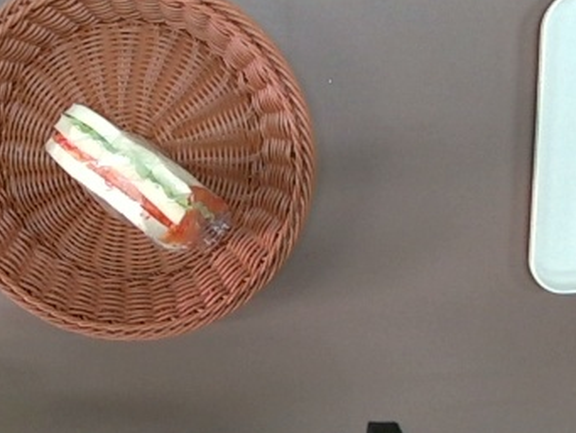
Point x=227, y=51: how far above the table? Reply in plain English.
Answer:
Relative to the table, the height of point x=227, y=51 is 25 mm.
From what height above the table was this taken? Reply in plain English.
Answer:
The lens's height over the table is 557 mm.
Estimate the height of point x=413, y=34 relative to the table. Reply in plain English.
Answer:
Measured up from the table, point x=413, y=34 is at 0 mm.
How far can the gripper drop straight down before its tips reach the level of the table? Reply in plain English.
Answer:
The tool tip's height over the table is 411 mm.
